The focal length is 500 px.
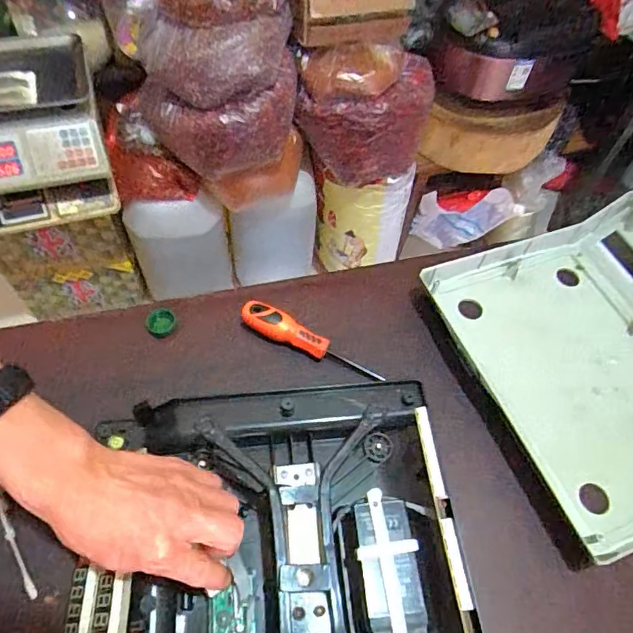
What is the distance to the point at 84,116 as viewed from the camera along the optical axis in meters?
0.945

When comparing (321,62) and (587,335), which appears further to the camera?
(321,62)

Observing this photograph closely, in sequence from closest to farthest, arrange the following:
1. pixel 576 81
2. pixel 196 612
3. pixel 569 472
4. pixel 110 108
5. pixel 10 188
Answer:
pixel 196 612, pixel 569 472, pixel 10 188, pixel 110 108, pixel 576 81

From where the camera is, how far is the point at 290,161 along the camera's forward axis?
1164 millimetres

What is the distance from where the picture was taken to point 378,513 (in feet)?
1.360

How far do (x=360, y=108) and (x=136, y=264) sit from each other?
2.248ft

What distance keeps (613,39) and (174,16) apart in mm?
1507

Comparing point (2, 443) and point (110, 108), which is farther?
point (110, 108)

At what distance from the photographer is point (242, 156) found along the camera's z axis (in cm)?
102.8

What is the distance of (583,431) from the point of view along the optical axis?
548 millimetres

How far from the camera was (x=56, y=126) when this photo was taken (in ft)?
3.063

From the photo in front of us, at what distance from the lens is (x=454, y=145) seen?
1223 mm

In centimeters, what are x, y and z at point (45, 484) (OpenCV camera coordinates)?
(-18.1, 11.2, 33.3)

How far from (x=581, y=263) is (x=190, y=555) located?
1.975 feet

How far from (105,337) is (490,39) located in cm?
105.4

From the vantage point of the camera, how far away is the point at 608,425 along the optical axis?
1.819 ft

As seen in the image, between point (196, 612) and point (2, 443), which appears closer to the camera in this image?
point (2, 443)

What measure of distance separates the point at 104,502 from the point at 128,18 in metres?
1.048

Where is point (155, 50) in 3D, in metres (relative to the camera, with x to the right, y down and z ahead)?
(-0.306, -0.506, 0.948)

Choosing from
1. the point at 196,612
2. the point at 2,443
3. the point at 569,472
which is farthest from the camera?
the point at 569,472

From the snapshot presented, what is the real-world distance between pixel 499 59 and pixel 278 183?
22.79 inches

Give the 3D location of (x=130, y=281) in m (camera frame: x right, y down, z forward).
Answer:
(-0.500, -0.094, 1.340)

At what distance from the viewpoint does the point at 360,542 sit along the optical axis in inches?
15.91
